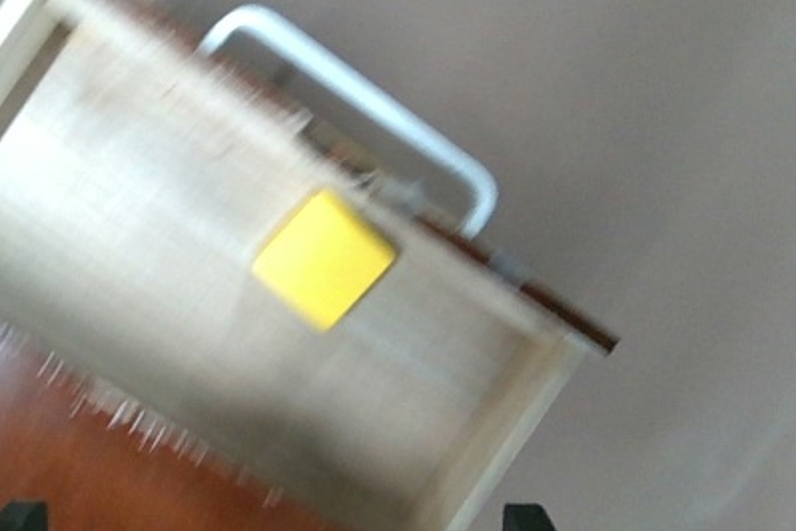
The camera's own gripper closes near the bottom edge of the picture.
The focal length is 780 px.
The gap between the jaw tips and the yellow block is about 21.3 cm.
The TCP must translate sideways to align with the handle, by 8.8 cm to the right.
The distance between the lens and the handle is 41.1 cm.
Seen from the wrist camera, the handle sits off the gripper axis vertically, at 6.9 cm up.
